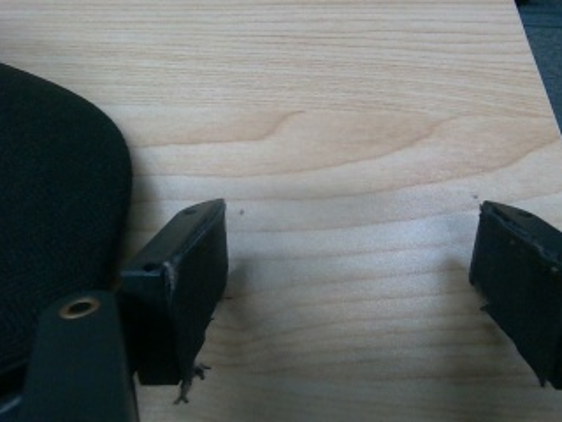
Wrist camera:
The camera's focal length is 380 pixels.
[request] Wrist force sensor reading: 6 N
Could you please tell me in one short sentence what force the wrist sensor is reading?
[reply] The wrist force sensor reads 6 N.
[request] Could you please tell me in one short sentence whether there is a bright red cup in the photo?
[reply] No, there is no bright red cup in the photo.
[request] Estimate the distance between the camera and the spot near x=18, y=201. In centimeters, please. Roughly is fine.
[reply] 10
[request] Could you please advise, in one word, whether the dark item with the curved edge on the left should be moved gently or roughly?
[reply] Gently
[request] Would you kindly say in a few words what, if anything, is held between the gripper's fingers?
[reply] Nothing between the fingers
